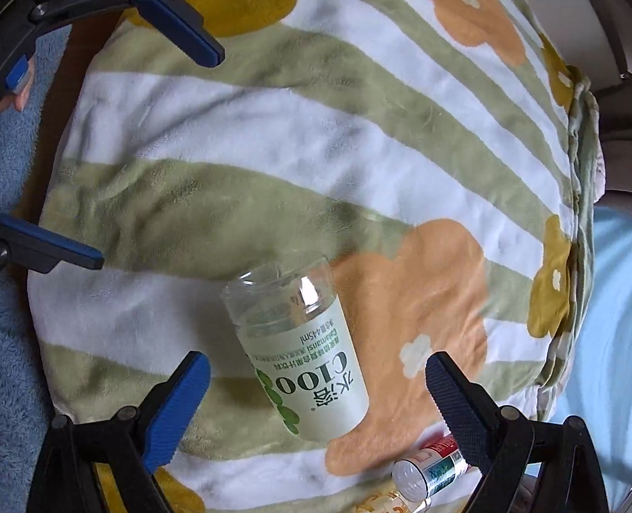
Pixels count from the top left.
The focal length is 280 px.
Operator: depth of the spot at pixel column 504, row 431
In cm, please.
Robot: 5.2 centimeters
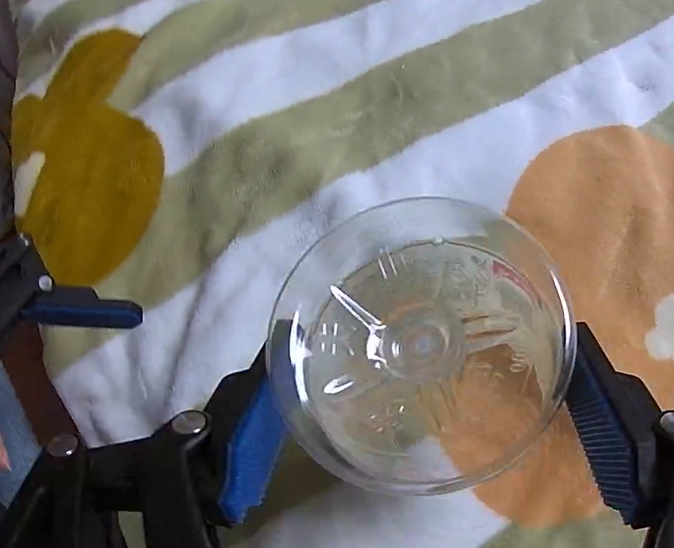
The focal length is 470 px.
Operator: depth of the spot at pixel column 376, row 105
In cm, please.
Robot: 26.7 centimeters
